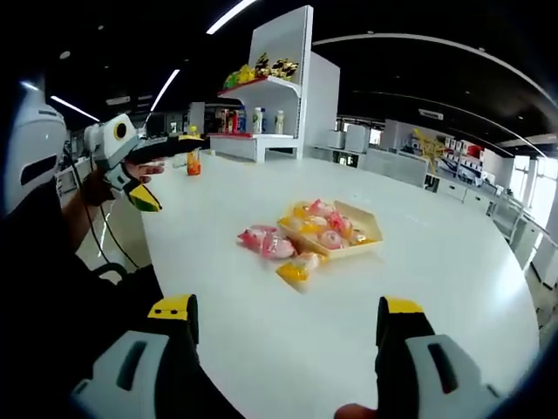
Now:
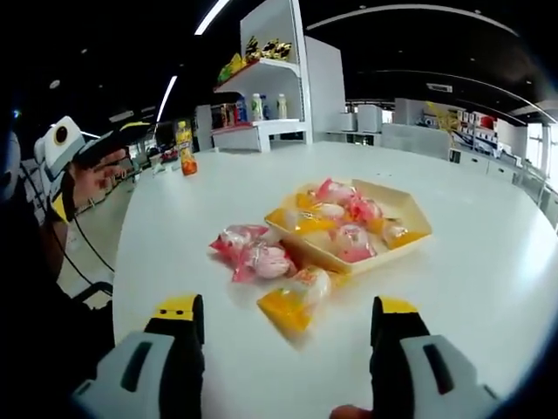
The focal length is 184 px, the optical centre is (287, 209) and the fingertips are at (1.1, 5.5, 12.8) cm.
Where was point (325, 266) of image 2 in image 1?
[315, 252]
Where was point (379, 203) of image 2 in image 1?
[351, 219]
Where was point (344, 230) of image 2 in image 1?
[326, 233]
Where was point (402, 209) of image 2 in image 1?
[366, 224]
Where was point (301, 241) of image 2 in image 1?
[301, 237]
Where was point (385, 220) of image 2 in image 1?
[353, 230]
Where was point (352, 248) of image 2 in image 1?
[330, 243]
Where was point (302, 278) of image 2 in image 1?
[303, 257]
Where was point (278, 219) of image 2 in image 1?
[286, 223]
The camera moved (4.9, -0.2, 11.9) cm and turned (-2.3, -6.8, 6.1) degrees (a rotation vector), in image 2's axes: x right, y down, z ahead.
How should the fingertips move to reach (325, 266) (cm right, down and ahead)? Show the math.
Match in image 1: (315, 252)
Lens distortion: too large to triangulate
Depth by eye ≈ 15.4 cm
Right of the camera ≈ 3.4 cm
Down from the camera ≈ 5.0 cm
From the fingertips = (right, down, depth) - fingertips = (3.4, 5.0, 15.4) - (1.1, 5.5, 12.8) = (2.3, -0.5, 2.6) cm
Is that point where the fingertips would close? no
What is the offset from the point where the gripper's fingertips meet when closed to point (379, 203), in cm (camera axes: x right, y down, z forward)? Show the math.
Match in image 1: (351, 219)
Lens distortion: small
Without the rotation = (351, 219) rotated by (2.3, 6.8, -6.1) degrees = (377, 204)
Shift in x = 377 - 379 = -2 px, too small to triangulate
Depth by eye ≈ 27.1 cm
Right of the camera ≈ 15.0 cm
Down from the camera ≈ -1.0 cm
From the fingertips = (right, down, depth) - fingertips = (15.0, -1.0, 27.1) - (1.1, 5.5, 12.8) = (13.9, -6.5, 14.3) cm
Is that point where the fingertips would close? no
